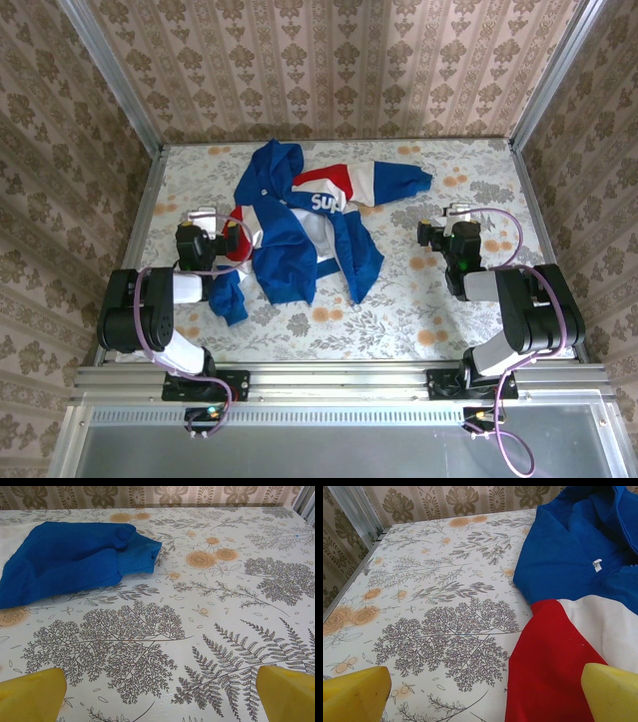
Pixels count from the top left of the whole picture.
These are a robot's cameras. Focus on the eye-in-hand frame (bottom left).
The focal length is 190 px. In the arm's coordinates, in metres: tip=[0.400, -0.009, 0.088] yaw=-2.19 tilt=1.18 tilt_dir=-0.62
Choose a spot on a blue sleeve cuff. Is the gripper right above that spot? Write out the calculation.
Blue sleeve cuff: pixel (140, 552)
Where the gripper would land: (161, 714)
Offset right in the image ≈ -0.021 m
Offset up in the image ≈ 0.158 m
Image right, in the arm's axes = (cos(yaw), sin(yaw)) = (cos(-2.19), sin(-2.19)) = (-0.580, -0.814)
Image up, in the arm's axes = (-sin(yaw), cos(yaw)) = (0.814, -0.580)
Move = offset right × image right + offset up × image up = -0.021 × (-0.580, -0.814) + 0.158 × (0.814, -0.580) = (0.141, -0.075) m
New position = tip + move = (0.400, -0.009) + (0.141, -0.075) = (0.541, -0.084) m
Distance to move = √(0.141² + (-0.075)²) = 0.160 m
Lined up (within 0.02 m)? 0.160 ≥ 0.02, so no
